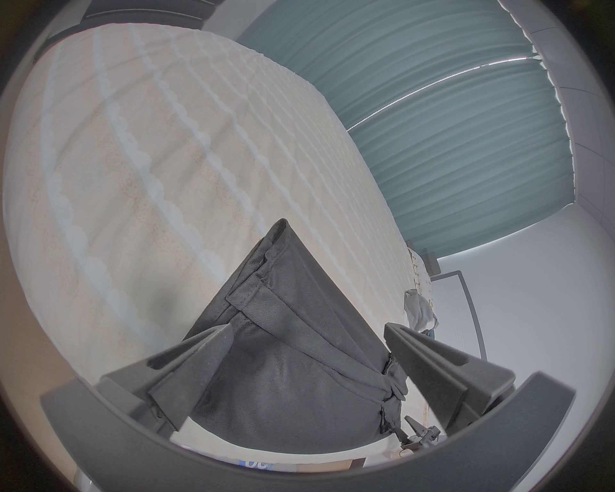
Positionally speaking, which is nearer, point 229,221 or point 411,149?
point 229,221

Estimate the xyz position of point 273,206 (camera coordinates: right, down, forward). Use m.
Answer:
(-0.044, -0.053, 0.216)

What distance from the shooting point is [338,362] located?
0.199m

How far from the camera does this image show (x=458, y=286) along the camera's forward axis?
1.213 metres

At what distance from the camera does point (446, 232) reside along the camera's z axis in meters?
1.476

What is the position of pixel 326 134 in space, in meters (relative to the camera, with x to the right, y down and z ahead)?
(0.074, -0.416, 0.548)

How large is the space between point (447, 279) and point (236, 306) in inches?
76.10

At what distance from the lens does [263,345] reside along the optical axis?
0.453 ft

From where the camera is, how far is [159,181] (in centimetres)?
10.9

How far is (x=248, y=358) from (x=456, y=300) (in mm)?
1756

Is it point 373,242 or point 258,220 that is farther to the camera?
point 373,242

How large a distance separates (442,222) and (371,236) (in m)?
1.526

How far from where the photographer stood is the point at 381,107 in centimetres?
108.1

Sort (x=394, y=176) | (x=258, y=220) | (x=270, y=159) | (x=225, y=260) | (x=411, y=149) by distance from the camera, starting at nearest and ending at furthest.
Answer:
1. (x=225, y=260)
2. (x=258, y=220)
3. (x=270, y=159)
4. (x=411, y=149)
5. (x=394, y=176)

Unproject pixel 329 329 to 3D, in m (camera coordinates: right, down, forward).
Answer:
(0.031, 0.111, 0.207)

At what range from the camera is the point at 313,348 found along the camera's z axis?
176 millimetres

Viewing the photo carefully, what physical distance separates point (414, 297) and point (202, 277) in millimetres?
807

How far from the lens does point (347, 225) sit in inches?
15.30

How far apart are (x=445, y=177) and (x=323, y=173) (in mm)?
1554

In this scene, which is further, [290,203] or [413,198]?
[413,198]

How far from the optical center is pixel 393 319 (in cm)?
47.8

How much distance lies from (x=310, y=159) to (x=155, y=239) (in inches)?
13.26

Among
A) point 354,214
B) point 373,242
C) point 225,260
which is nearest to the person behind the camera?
point 225,260
